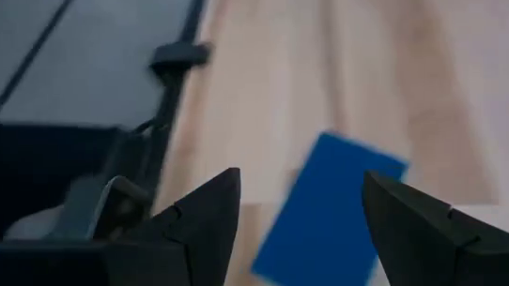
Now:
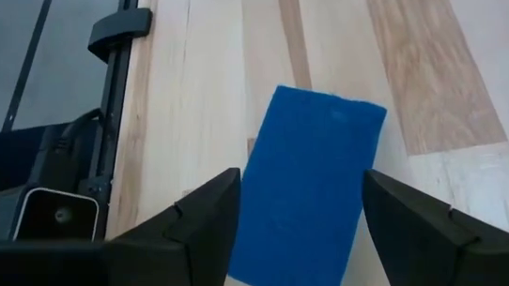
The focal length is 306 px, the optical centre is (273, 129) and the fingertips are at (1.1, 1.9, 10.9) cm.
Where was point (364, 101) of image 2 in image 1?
[391, 156]
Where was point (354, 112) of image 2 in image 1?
[379, 163]
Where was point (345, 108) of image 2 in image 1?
[372, 159]
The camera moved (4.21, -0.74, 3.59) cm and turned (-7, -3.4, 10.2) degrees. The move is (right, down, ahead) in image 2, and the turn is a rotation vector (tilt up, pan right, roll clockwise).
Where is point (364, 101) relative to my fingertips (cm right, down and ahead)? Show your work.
In image 1: (391, 156)
Lens distortion: small
With the camera's turn undone = (391, 156) rotated by (7, 3.4, -10.2) degrees = (412, 95)
Disparity in x = 412 − 364 = 48 px
Pixels from centre = 412 − 273 = 139 px
Depth = (focal length × move right − pixels from centre × move ahead) ÷ disparity = (306 × 4.21 − 139 × 3.59) ÷ 48 = (1288.26 − 499.01) ÷ 48 = 789.25 ÷ 48 = 16.4 cm
Right of the camera = (x − centre x) × depth ÷ focal length = (364 − 273) × 16.4 ÷ 306 = 4.9 cm
Down from the camera = (y − centre y) × depth ÷ focal length = (101 − 129) × 16.4 ÷ 306 = -1.5 cm
From the fingertips = (right, down, depth) − fingertips = (4.9, -1.5, 16.4) − (1.1, 1.9, 10.9) = (3.8, -3.4, 5.5) cm
Would closing now pinch that exact spot? no
